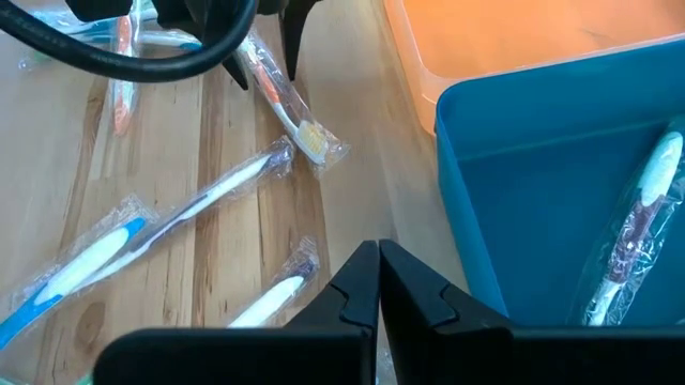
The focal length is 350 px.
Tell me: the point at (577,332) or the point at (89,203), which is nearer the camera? The point at (577,332).
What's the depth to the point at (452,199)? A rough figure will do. ~18 centimetres.
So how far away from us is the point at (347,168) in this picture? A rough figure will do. ~24 centimetres.
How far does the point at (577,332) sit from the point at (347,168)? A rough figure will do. ~21 centimetres.
